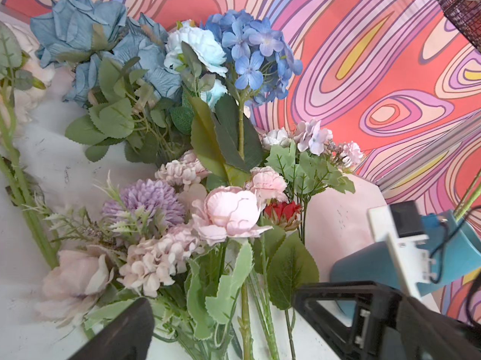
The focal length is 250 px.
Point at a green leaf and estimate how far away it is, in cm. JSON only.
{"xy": [291, 268], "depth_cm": 33.5}
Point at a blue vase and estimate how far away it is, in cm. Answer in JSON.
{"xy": [367, 265], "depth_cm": 38.7}
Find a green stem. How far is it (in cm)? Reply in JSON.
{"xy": [289, 329], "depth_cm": 32.4}
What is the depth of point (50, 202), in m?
0.244
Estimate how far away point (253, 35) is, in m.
0.308
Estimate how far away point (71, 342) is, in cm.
20.2
